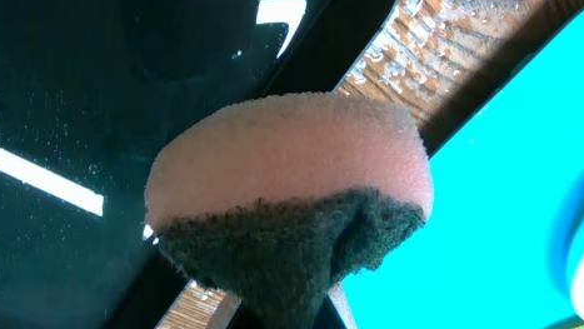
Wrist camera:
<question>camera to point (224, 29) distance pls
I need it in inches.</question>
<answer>That's 6.3 in.</answer>
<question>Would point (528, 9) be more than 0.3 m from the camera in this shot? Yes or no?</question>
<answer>no</answer>
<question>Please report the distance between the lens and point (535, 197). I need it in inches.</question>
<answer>9.7 in.</answer>
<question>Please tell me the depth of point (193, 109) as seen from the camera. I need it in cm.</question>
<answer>About 17.4 cm.</answer>
